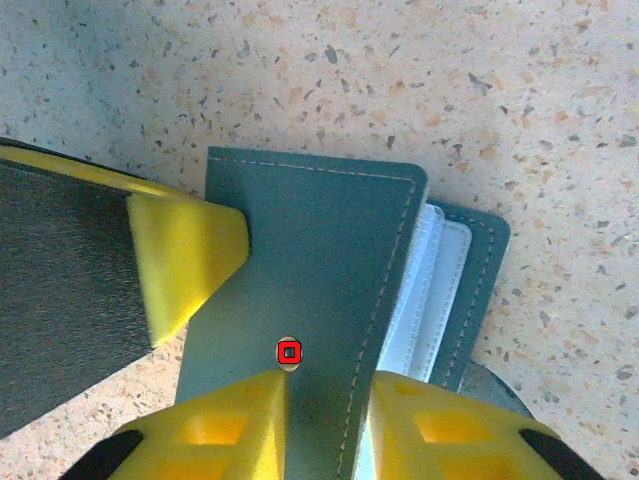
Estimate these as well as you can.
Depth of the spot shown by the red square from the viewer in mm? 105 mm
